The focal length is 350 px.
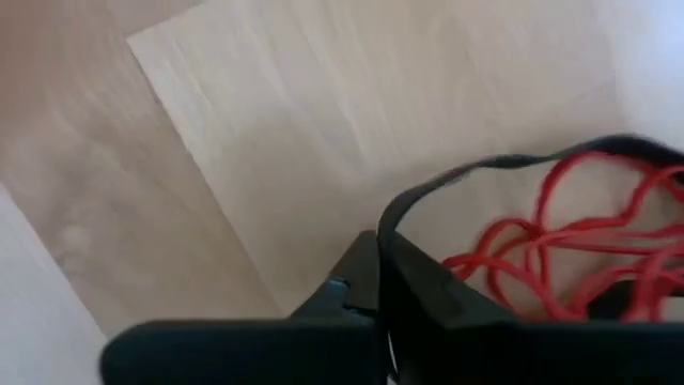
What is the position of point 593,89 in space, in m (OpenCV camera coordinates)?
(0.092, -0.037, 0.125)

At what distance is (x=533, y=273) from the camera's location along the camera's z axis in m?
0.123

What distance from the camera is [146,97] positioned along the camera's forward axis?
0.333 ft

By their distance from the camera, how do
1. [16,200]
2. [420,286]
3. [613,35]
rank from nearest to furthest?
[420,286]
[16,200]
[613,35]

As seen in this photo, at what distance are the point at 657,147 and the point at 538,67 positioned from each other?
5.5 centimetres

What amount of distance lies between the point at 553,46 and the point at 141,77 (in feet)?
0.446

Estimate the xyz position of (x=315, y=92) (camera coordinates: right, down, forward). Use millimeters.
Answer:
(-8, -31, 109)

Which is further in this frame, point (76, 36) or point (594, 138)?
point (594, 138)

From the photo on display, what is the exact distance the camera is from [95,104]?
3.91 inches

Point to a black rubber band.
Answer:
(513,162)

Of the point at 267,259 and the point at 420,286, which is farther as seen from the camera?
the point at 267,259

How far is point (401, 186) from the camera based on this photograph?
11.5cm

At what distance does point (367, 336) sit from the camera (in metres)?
0.035

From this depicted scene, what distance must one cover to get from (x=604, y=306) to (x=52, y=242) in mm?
182

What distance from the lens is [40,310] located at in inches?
3.92

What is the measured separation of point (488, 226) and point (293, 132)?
0.074 meters

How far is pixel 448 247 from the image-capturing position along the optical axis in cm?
11.9

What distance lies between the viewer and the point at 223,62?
10.4cm
